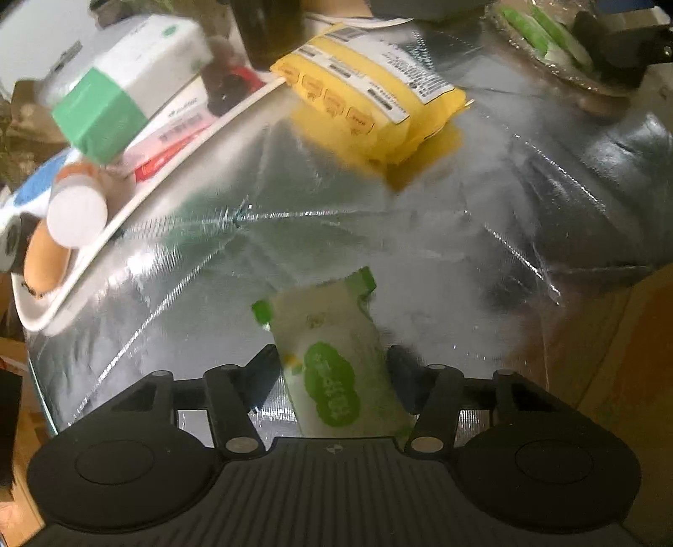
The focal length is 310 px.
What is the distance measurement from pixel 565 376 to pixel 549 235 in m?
0.095

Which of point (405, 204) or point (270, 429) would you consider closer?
point (270, 429)

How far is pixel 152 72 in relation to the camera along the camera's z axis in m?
0.161

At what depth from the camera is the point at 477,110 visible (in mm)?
212

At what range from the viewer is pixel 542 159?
195 mm

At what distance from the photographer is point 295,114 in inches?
8.88

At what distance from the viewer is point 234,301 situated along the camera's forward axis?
0.607 feet

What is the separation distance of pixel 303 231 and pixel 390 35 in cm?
24.7

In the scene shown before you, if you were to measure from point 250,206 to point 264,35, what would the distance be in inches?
6.46

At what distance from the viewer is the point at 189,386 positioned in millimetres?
89

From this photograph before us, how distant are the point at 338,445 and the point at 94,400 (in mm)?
221

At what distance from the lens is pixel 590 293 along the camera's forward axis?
0.161m

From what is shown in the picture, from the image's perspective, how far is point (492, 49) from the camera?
0.785 ft

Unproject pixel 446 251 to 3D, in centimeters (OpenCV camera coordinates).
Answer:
(6.9, -1.8, 18.1)

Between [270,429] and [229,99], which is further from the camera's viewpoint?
[229,99]

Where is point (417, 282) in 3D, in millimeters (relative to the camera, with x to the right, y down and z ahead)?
(49, 2, 177)

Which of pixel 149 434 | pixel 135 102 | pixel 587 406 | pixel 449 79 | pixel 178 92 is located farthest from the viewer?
pixel 449 79
